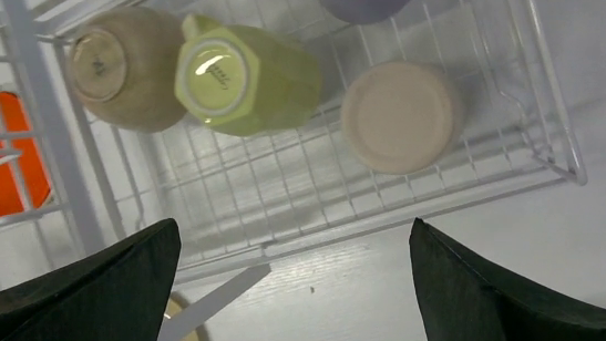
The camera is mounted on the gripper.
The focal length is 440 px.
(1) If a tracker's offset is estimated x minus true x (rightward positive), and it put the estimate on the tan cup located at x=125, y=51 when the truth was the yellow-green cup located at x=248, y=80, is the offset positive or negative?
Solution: negative
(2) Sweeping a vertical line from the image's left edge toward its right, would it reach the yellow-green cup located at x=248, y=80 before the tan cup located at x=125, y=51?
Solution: no
